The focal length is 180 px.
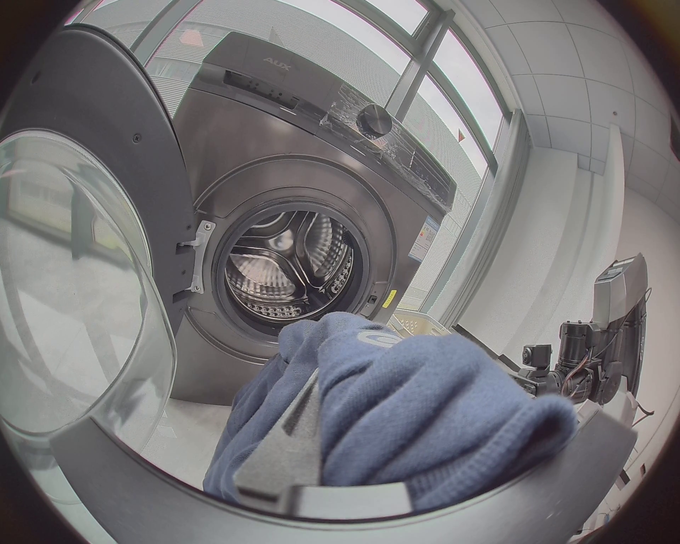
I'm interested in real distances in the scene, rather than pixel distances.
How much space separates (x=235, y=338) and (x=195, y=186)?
298 millimetres

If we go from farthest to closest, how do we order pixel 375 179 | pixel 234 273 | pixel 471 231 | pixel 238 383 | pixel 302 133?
pixel 471 231 > pixel 234 273 > pixel 238 383 > pixel 375 179 > pixel 302 133

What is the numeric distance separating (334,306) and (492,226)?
197.3 centimetres

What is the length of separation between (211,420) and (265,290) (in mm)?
449

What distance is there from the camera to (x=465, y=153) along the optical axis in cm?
136.6

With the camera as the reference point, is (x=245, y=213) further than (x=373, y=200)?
No

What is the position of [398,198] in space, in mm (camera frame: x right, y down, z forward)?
(118, -147, 349)

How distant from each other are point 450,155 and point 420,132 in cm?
42.6

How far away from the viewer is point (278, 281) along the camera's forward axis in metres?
0.643

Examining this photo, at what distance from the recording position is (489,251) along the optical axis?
1.701m

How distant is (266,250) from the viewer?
0.575 meters

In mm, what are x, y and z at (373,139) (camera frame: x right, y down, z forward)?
(56, -225, 270)

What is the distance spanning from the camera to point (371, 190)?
0.322 m

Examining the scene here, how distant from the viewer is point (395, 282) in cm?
44.9

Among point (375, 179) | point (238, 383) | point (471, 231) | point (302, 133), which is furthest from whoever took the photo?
point (471, 231)

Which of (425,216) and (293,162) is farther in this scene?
(425,216)

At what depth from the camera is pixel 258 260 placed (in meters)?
0.583

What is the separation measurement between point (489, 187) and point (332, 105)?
7.299 ft

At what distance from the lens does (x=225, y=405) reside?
1.344ft

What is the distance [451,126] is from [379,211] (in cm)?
164.2

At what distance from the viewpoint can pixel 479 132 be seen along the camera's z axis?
1.256m

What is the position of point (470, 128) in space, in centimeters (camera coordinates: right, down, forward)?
(121.1, -133.2, 121.4)

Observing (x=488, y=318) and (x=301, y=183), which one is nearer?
(x=301, y=183)
